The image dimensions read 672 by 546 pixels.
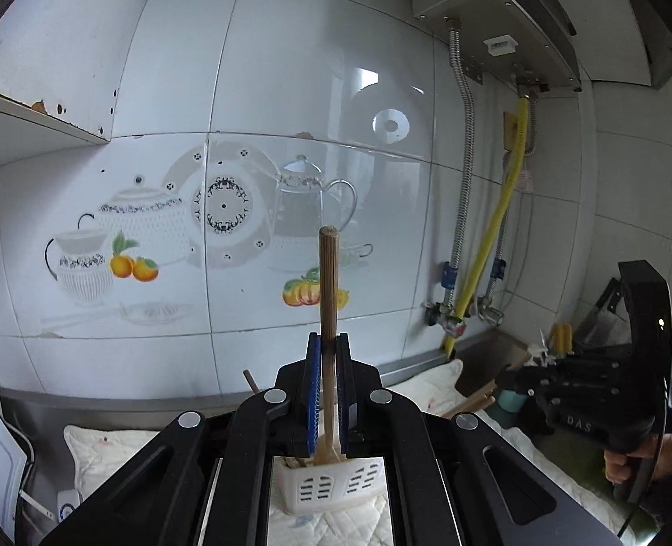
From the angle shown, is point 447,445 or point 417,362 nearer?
point 447,445

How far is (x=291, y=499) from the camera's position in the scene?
26.3cm

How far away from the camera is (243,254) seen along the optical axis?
32.7 centimetres

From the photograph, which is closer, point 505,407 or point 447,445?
point 447,445

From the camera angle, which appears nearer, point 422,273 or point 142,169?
point 142,169

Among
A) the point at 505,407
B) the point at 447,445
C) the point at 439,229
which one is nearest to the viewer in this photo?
the point at 447,445

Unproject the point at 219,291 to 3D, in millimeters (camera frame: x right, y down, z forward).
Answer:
(-145, 23, 326)

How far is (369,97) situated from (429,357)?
0.48 meters

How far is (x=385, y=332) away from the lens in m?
0.47

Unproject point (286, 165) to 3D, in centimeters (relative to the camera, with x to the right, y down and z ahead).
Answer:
(-5.9, -13.1, 31.7)

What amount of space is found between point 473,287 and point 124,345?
23.46 inches

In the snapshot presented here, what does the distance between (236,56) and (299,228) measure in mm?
241

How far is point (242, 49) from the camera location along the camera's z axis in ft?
0.79

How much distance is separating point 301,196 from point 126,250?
0.23 m

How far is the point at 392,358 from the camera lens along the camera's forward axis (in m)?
0.50

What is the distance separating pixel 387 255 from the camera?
42.2 centimetres

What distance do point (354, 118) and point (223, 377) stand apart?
1.340ft

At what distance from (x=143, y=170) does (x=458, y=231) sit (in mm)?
456

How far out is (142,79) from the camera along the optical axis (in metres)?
0.20

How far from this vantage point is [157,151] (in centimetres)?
24.5

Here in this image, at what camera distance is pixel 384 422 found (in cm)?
7.1

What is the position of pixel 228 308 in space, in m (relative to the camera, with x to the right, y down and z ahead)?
(-0.138, 0.046, 0.338)

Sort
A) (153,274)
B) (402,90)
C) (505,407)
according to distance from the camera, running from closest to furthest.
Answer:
(153,274) → (402,90) → (505,407)
